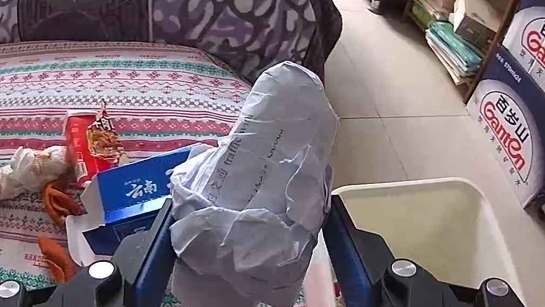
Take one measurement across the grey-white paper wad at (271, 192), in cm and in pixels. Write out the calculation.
True span ≈ 5.1 cm
Endpoints: (170, 181), (329, 199)
Span in pixels = √((329 - 170)² + (199 - 181)²) = 160 px
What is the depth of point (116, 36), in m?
0.504
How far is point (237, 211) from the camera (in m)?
0.088
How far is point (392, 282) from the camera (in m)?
0.068
